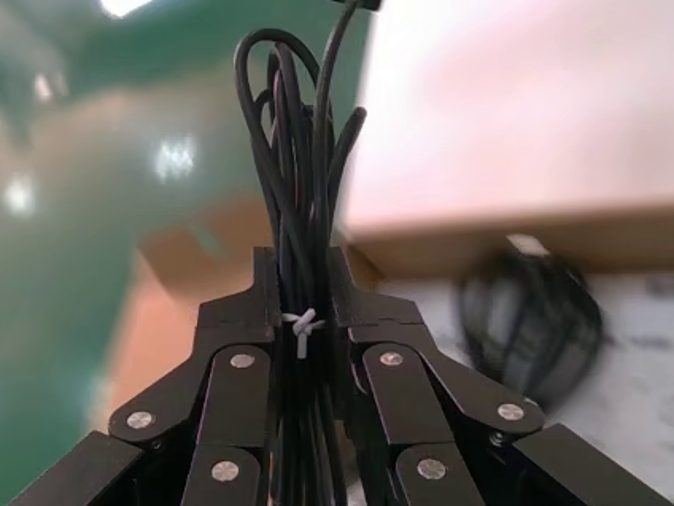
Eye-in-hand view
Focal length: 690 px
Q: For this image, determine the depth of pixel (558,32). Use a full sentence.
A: Pixel (558,32) is at a depth of 42.4 centimeters.
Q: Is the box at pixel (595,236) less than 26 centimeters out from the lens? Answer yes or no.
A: No
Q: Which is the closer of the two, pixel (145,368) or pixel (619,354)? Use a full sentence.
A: Weighing pixel (145,368) against pixel (619,354) for camera distance, the nearer is pixel (619,354).
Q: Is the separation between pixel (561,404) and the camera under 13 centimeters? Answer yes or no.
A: No
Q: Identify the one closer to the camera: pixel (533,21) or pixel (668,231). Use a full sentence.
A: Out of pixel (533,21) and pixel (668,231), closest to the camera is pixel (668,231).
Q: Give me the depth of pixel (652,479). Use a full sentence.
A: The distance between the lens and pixel (652,479) is 30.2 centimeters.
